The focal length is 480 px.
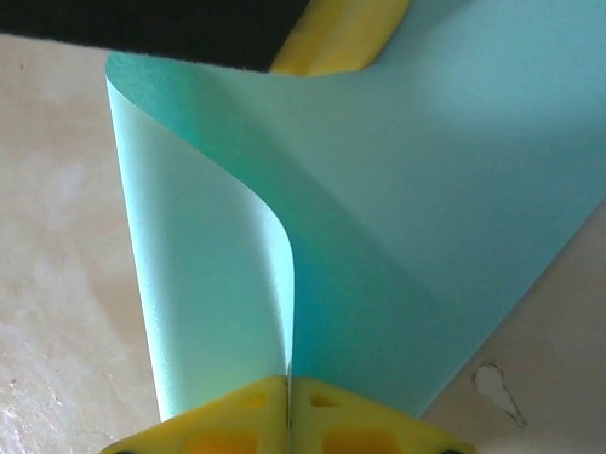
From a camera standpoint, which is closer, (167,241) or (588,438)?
(588,438)

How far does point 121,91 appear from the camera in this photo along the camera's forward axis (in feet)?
0.363

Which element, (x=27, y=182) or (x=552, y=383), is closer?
(x=552, y=383)

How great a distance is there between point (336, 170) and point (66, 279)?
79 millimetres

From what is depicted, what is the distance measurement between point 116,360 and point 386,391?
67 millimetres

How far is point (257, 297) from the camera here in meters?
0.100

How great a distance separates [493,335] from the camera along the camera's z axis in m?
0.087

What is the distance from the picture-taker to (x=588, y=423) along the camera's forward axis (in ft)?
0.269

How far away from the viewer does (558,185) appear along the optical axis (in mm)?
82

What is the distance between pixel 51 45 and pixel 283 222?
0.082m

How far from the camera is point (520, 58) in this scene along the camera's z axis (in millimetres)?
83

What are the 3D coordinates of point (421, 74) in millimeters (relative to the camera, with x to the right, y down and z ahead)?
(22, -28, 89)

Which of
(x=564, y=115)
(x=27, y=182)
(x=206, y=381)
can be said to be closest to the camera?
(x=564, y=115)

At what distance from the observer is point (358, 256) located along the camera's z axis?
0.305 feet

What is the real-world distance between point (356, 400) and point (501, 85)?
60mm

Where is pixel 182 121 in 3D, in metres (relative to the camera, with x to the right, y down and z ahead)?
(-0.027, -0.023, 0.104)

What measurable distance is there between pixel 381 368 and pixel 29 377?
0.099 meters

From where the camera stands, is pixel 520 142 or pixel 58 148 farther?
pixel 58 148

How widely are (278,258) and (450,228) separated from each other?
0.111 feet

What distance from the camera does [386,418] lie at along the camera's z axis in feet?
0.242

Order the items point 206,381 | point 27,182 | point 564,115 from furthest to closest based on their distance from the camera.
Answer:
point 27,182, point 206,381, point 564,115

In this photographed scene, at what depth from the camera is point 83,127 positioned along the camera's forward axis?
0.390 ft

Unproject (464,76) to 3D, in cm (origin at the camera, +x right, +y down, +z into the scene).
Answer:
(2.9, -2.7, 8.7)
